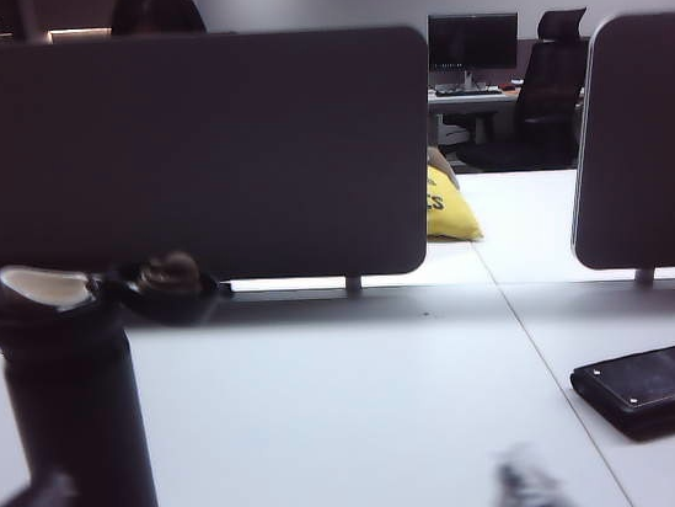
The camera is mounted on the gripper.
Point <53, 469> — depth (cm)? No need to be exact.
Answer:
29 centimeters.
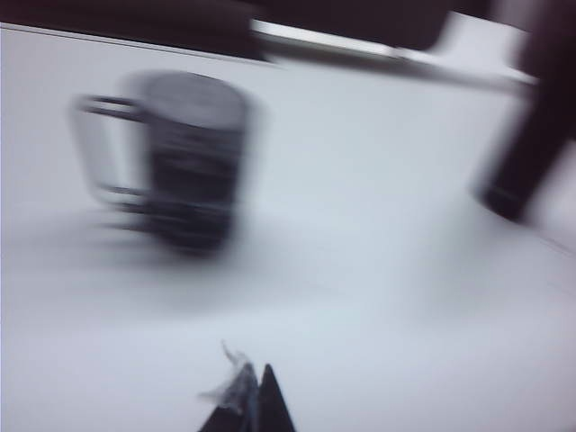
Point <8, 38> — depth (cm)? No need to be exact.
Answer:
46 centimeters.
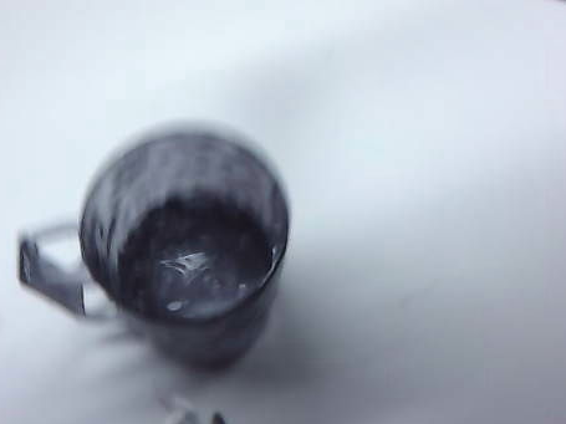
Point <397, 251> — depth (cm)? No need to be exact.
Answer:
31 centimeters.
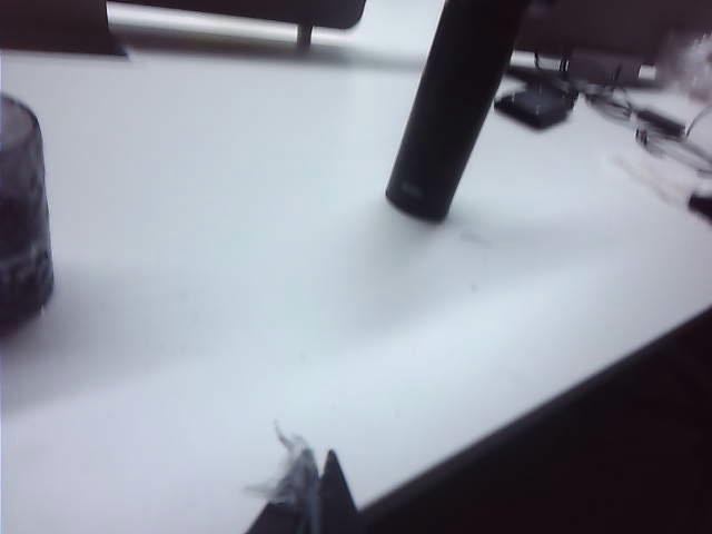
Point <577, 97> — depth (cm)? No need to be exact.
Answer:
105 centimeters.
